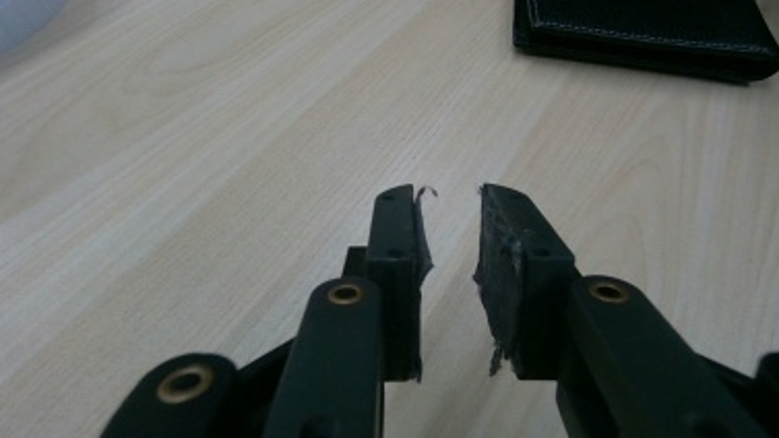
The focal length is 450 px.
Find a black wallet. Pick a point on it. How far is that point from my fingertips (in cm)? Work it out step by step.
Where the fingertips would meet: at (451, 220), depth ≈ 11.4 cm
Black wallet: at (618, 7), depth ≈ 21.8 cm
Forward = object depth − fingertip depth = 21.8 − 11.4 = 10.4 cm
Right of the fingertips ≈ 9.1 cm
Down from the fingertips ≈ -9.7 cm
Straight-line distance = √(forward² + right² + down²) = √(10.4² + 9.1² + (-9.7)²) = 16.9 cm
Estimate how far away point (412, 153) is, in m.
0.176
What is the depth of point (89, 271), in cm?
14.1
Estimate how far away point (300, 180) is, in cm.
16.6
